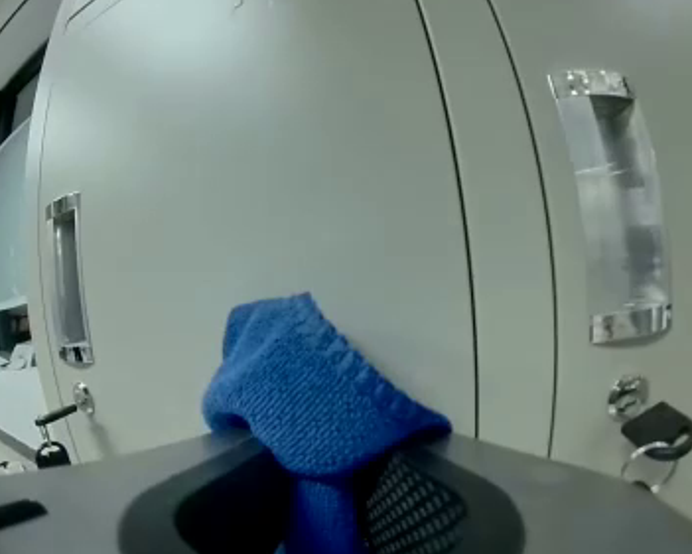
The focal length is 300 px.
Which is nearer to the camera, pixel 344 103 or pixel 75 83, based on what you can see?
pixel 344 103

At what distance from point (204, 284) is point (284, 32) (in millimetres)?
122

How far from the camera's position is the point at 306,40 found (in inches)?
4.34

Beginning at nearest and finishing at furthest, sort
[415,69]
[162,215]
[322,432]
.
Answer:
[322,432] < [415,69] < [162,215]

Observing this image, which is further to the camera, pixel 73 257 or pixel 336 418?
pixel 73 257

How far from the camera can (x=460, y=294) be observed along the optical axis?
104 millimetres

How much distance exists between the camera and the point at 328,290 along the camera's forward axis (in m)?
0.11

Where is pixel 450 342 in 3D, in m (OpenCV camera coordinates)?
(0.039, 0.024, 0.106)

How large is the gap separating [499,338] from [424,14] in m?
0.13

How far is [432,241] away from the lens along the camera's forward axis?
10.5cm

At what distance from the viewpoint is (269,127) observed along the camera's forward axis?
0.12 m

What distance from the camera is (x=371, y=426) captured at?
76 millimetres

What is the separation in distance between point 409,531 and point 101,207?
203mm

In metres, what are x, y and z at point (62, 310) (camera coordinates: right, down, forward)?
(-0.186, 0.022, 0.147)

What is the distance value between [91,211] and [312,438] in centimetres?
17.3

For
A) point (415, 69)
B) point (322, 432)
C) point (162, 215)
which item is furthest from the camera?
point (162, 215)

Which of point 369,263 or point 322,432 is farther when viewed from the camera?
point 369,263

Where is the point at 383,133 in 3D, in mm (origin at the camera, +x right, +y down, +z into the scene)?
(15, -55, 107)

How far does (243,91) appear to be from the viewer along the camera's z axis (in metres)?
0.12

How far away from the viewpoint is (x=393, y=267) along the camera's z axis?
0.11 m

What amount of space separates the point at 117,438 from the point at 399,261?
7.77 inches

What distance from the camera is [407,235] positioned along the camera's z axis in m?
0.11

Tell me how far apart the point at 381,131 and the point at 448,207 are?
39mm
